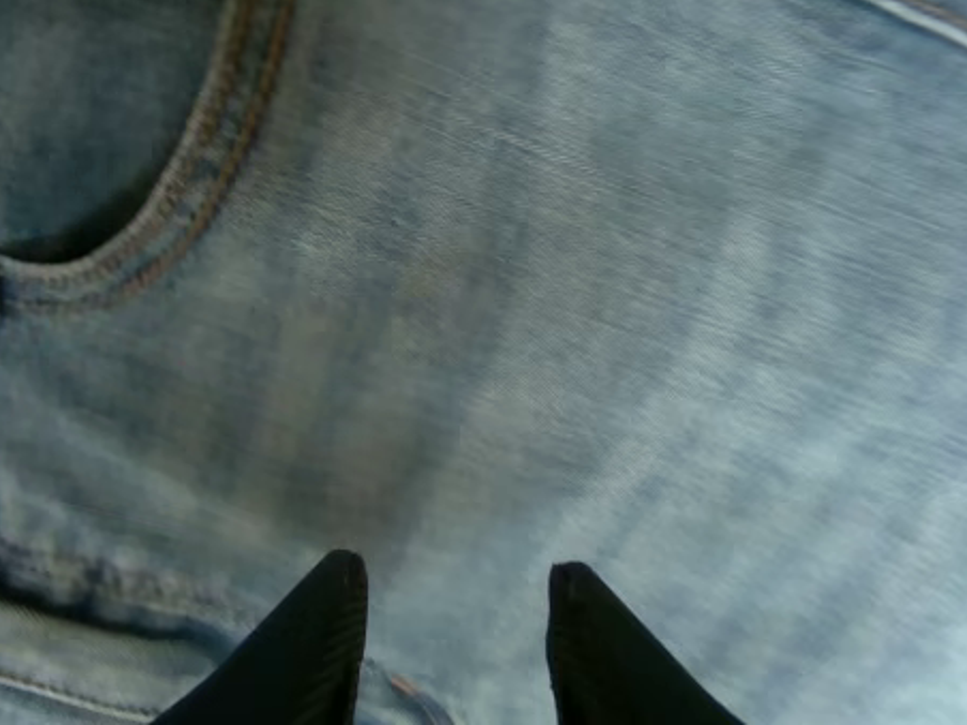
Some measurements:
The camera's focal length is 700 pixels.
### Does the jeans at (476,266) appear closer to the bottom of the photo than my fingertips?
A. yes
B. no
B

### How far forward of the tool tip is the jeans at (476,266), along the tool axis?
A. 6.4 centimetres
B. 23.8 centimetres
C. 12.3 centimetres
A

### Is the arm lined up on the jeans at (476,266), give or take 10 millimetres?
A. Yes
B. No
B

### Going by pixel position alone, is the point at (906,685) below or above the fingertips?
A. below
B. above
A

